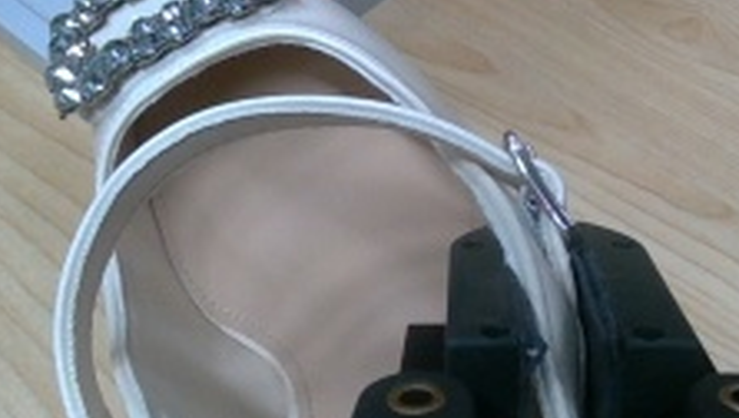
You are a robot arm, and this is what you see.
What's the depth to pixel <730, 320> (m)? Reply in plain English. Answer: Judging by eye, pixel <730, 320> is 0.174 m from the camera.
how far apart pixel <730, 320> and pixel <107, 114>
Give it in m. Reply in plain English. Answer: Taking depth into account, pixel <730, 320> and pixel <107, 114> are 0.152 m apart.
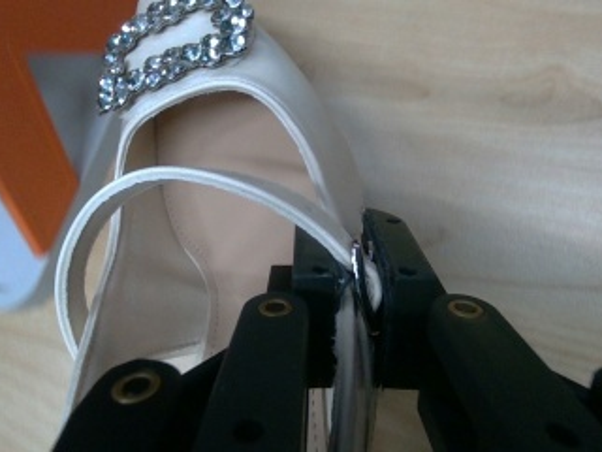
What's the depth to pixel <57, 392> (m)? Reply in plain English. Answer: Judging by eye, pixel <57, 392> is 0.184 m from the camera.
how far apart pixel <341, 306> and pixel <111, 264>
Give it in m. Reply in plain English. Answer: Taking depth into account, pixel <341, 306> and pixel <111, 264> are 0.092 m apart.
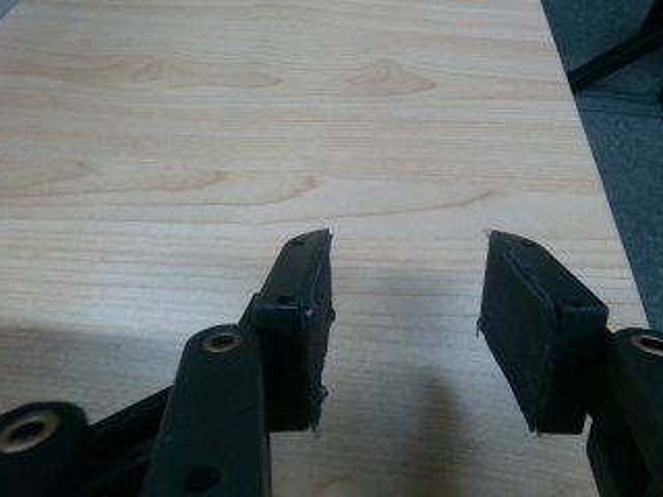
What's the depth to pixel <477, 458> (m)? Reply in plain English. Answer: Judging by eye, pixel <477, 458> is 0.112 m from the camera.
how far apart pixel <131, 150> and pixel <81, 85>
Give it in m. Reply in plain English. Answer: Taking depth into account, pixel <131, 150> and pixel <81, 85> are 0.049 m apart.
